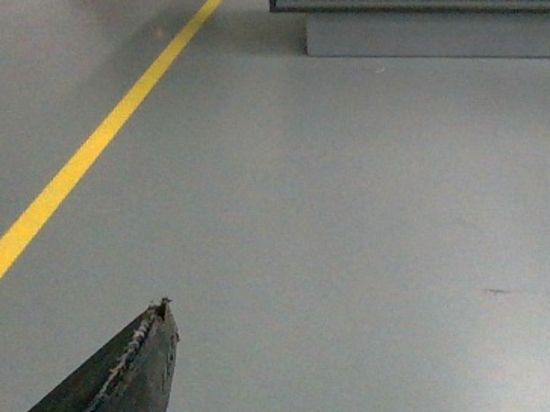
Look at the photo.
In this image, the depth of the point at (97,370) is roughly 9 cm.
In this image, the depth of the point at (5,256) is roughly 112 cm.
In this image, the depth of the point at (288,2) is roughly 165 cm.
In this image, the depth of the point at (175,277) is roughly 103 cm.
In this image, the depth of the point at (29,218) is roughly 122 cm.
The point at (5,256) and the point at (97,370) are 112 cm apart.
